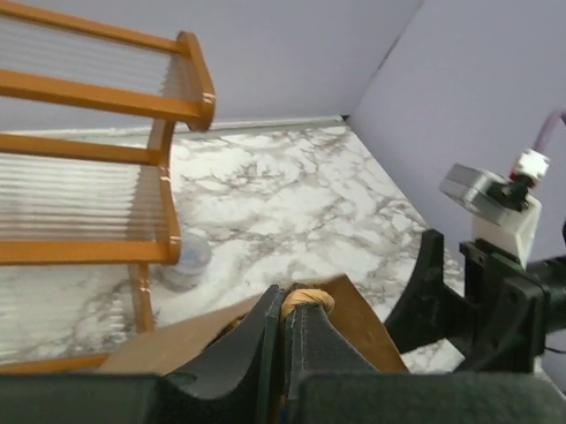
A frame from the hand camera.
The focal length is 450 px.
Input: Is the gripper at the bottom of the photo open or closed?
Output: The gripper is closed.
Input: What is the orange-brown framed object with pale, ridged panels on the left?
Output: A rack with shelves
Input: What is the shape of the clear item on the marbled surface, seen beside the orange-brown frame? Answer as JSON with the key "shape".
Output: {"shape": "round"}
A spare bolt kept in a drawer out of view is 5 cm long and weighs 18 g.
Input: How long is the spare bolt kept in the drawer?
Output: The spare bolt is 5 cm long.
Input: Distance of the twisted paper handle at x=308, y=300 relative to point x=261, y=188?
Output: Taking depth into account, point x=261, y=188 and the twisted paper handle at x=308, y=300 are 66.3 centimetres apart.
